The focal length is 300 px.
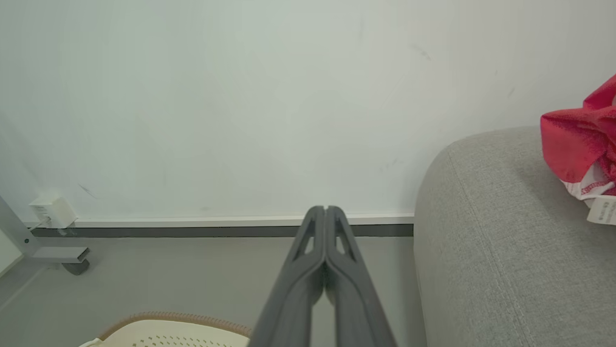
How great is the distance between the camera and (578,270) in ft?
0.660

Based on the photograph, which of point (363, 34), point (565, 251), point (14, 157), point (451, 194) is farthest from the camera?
point (14, 157)

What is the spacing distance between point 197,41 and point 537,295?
2.137 feet

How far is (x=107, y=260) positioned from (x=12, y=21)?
0.618 metres

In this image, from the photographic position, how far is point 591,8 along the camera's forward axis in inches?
17.37

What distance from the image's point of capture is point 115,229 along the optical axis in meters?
0.918

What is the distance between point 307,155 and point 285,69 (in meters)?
0.189

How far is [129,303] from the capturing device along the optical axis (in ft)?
2.325

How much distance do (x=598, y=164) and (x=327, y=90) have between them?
45.4 centimetres

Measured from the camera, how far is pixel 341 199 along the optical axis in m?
0.728

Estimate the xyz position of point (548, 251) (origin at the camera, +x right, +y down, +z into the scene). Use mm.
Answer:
(201, 65, 225)

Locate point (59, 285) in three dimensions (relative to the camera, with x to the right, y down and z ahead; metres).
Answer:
(-0.685, 0.309, 0.797)

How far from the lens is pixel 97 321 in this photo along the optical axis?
674 mm

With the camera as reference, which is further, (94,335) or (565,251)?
(94,335)

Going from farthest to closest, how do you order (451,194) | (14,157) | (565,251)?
1. (14,157)
2. (451,194)
3. (565,251)

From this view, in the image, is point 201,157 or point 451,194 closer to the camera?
point 451,194

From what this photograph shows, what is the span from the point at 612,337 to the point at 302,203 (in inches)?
25.04

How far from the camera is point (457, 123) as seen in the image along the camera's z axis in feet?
1.908

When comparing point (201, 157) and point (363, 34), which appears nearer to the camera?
point (363, 34)

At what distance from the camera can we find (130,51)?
62.7 centimetres

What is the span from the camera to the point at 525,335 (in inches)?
7.47

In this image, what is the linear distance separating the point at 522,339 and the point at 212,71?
64.1 cm

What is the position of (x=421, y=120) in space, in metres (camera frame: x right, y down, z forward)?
(0.228, -0.108, 0.591)
